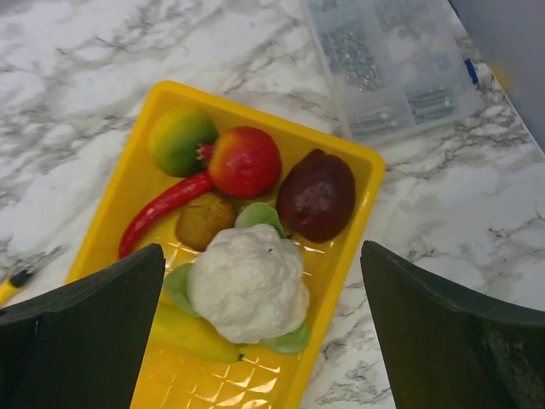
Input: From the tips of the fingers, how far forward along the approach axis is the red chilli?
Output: approx. 16.3 centimetres
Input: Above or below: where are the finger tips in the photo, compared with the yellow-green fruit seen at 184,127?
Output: below
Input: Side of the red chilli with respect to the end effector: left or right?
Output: left
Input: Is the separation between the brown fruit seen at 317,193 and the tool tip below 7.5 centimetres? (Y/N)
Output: N
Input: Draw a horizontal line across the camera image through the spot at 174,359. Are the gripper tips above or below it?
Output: above
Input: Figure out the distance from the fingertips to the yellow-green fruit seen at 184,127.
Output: approx. 21.5 centimetres
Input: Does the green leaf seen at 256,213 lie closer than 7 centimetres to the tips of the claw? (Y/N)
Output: N
